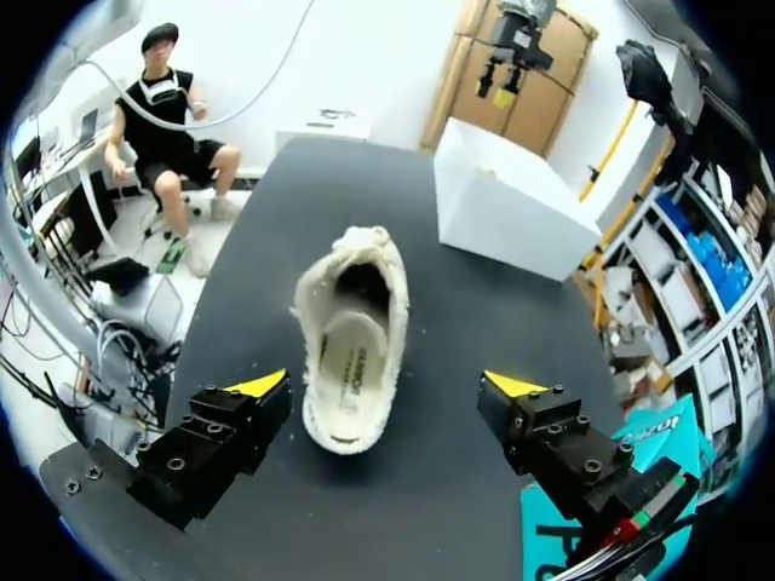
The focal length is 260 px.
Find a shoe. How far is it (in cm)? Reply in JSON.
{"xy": [349, 351], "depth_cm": 24.3}
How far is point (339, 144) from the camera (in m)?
0.602
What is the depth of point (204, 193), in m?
1.402
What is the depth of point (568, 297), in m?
0.430
